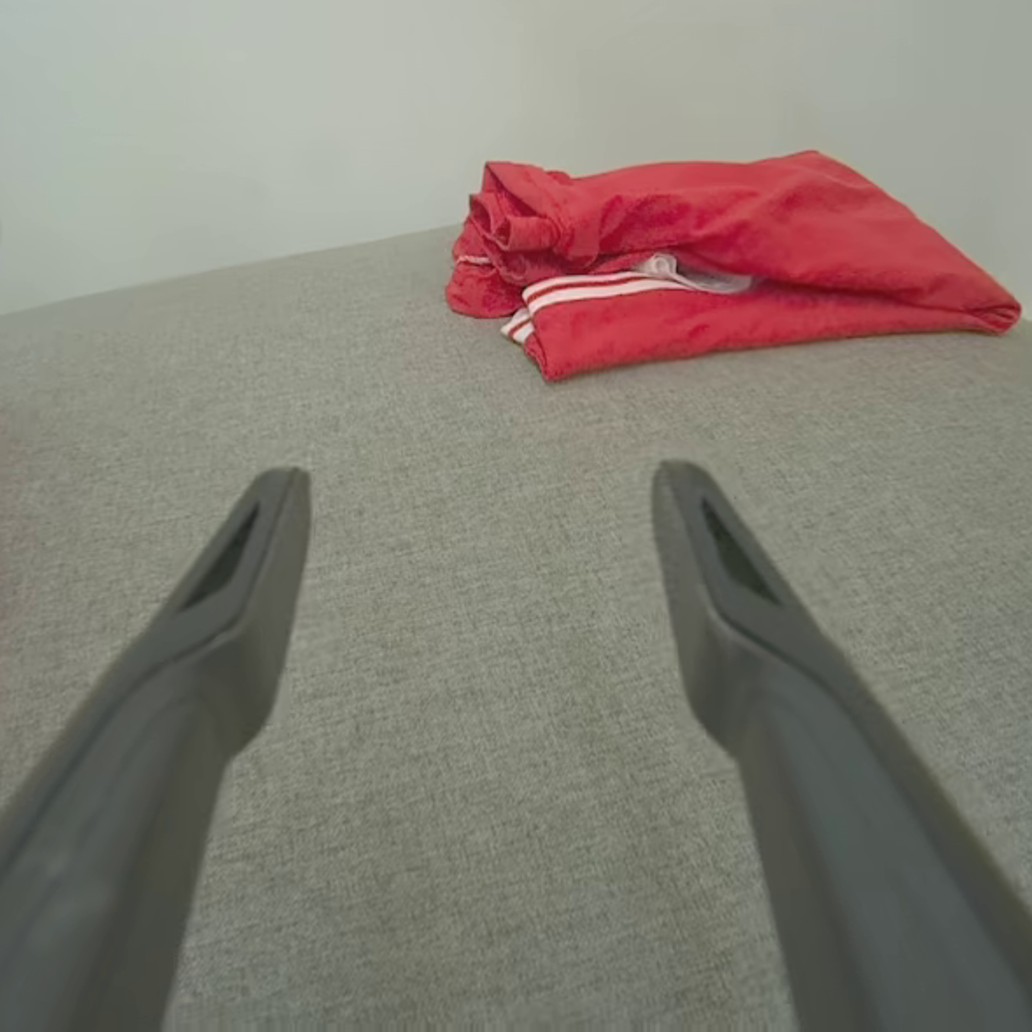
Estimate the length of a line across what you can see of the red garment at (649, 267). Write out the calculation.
Real size ≈ 22.0 cm
Endpoints: (452, 274), (965, 256)
Apparent size = √((965 − 452)² + (274 − 256)²) = 513 px
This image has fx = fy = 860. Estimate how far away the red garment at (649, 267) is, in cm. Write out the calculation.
Distance = focal length × real size / apparent size = 860 × 22.0 / 513 = 36.9 cm
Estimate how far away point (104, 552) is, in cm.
26.4
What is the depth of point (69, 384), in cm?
35.2
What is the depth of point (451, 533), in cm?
26.4
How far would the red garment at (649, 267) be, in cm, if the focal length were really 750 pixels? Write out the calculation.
Distance = focal length × real size / apparent size = 750 × 22.0 / 513 = 32.2 cm
